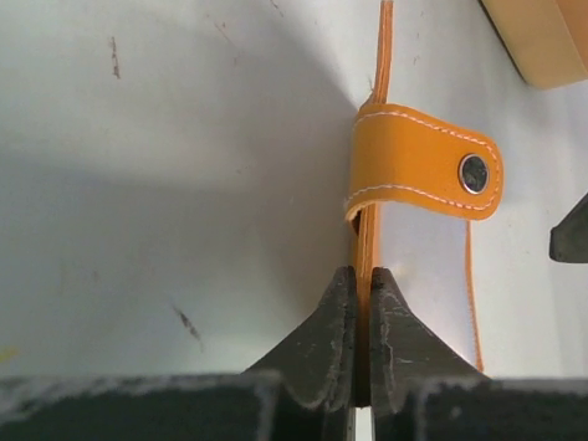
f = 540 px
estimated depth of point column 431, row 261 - 23.9 cm
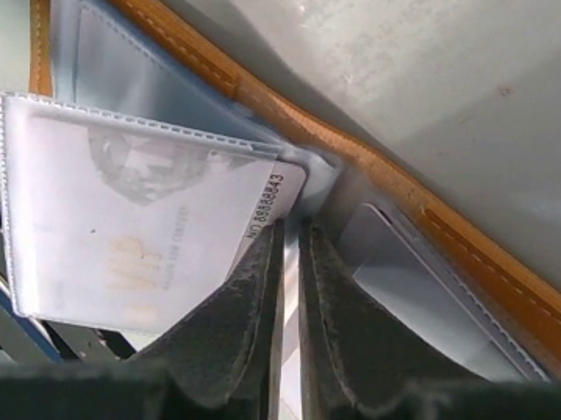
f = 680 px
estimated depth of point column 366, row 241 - 13.6 cm
